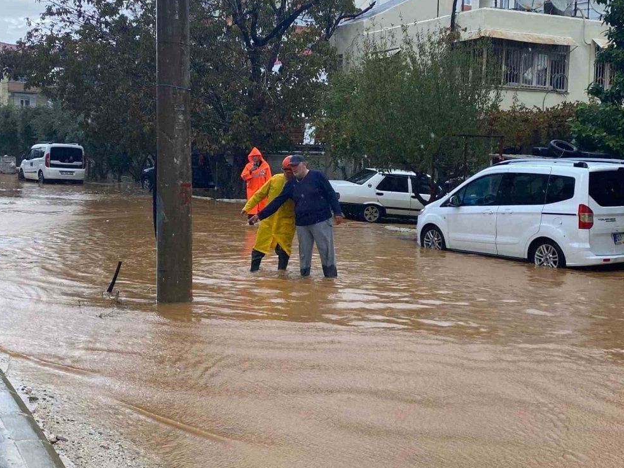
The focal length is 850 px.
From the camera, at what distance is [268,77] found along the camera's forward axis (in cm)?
2744

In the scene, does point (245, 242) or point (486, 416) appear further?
point (245, 242)

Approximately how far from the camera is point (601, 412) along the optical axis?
546 centimetres

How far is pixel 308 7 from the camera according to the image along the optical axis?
27.9 metres

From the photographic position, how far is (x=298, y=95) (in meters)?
27.2

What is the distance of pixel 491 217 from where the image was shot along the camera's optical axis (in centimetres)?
1352

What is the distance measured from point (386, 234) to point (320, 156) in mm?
13594

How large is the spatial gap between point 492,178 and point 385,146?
4.37 metres

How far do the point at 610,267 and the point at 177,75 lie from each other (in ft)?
26.1

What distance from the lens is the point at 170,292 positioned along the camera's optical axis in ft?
28.1

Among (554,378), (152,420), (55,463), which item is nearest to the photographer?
(55,463)

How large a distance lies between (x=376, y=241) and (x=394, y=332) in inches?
349

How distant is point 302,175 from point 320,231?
0.74 meters

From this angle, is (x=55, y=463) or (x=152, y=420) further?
(x=152, y=420)

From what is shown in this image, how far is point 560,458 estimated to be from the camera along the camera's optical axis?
4659 millimetres

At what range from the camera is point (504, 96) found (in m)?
25.3

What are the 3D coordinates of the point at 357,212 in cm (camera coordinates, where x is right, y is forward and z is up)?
(118, 2177, 56)

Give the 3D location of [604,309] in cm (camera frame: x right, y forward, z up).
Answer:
(319, 923, -83)

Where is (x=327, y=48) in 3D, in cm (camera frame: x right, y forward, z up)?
(53, 2801, 613)

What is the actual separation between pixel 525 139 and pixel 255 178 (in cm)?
915

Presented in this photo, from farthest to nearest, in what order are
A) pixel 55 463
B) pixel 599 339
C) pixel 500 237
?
1. pixel 500 237
2. pixel 599 339
3. pixel 55 463

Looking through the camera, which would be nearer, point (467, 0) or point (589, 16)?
point (589, 16)

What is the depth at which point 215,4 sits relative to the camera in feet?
89.3
